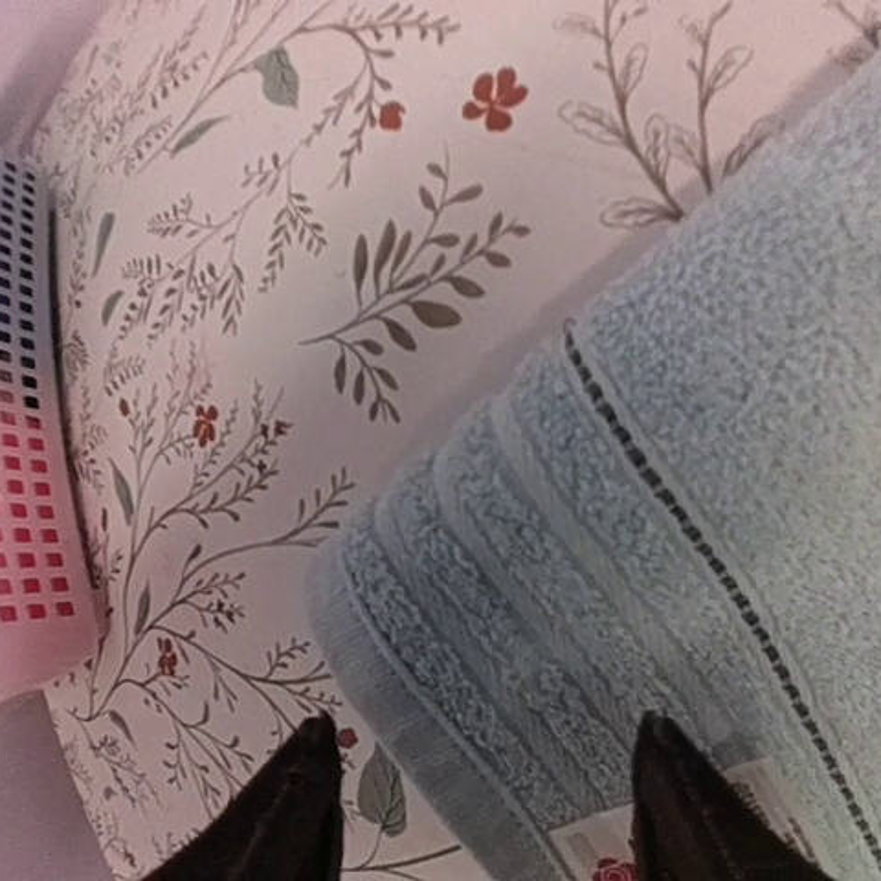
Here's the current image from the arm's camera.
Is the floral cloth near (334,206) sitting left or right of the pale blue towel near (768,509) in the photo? left
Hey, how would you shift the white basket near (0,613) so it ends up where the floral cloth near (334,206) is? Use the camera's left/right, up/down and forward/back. right: 139 millimeters / up: 126 millimeters / back: 23 millimeters
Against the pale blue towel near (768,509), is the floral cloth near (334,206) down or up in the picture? up
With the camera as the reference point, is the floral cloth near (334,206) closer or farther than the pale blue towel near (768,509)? farther
